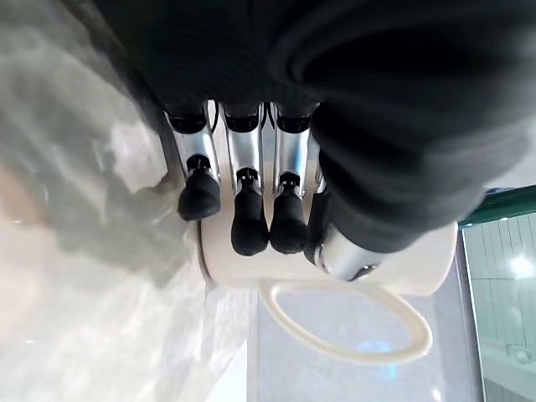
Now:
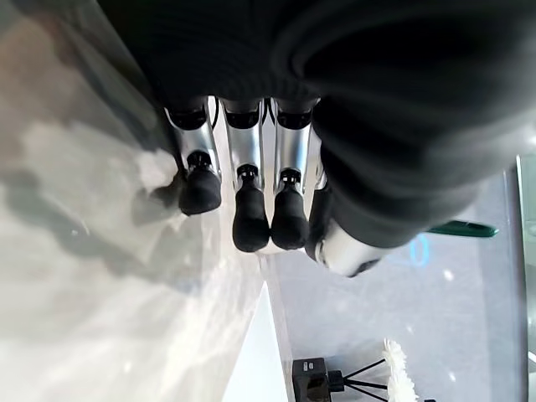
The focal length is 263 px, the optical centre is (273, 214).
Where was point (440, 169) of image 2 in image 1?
on the gripper
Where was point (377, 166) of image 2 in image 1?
on the gripper
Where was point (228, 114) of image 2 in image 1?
on the gripper
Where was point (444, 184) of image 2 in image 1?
on the gripper
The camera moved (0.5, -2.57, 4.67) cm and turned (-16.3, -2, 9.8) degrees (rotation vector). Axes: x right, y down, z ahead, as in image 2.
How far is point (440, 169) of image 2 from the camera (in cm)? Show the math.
Match in image 1: it moves with the camera, so can't triangulate
Estimated depth: about 5.9 cm
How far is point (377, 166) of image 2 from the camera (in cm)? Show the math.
Match in image 1: it moves with the camera, so can't triangulate
Estimated depth: about 6.5 cm
